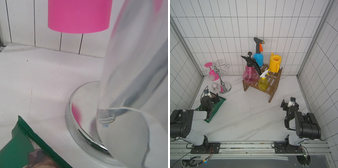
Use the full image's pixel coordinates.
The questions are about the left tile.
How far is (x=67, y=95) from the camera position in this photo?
287 millimetres

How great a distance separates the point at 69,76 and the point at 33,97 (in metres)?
0.10

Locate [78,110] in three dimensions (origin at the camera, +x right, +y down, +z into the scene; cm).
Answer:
(-1.0, 3.9, 22.8)

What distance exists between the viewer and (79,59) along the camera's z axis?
408 mm

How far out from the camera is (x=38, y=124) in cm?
22.1

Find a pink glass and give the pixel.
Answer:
[78, 1]

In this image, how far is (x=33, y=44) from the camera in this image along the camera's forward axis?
0.42 metres

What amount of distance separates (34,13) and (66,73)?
0.577 ft

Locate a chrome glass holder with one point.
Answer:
(78,115)

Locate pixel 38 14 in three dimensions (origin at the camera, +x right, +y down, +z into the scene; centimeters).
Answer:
(-12.0, -16.8, 37.8)

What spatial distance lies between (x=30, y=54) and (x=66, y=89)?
16.5 centimetres

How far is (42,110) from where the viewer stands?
24.5 centimetres

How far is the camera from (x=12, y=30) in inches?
15.91

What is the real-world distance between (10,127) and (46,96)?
0.09 metres

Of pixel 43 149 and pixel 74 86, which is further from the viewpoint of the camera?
pixel 74 86

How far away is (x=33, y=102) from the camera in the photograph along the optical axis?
0.25 m

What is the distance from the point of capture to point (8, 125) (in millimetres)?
204

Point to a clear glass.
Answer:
[146,105]
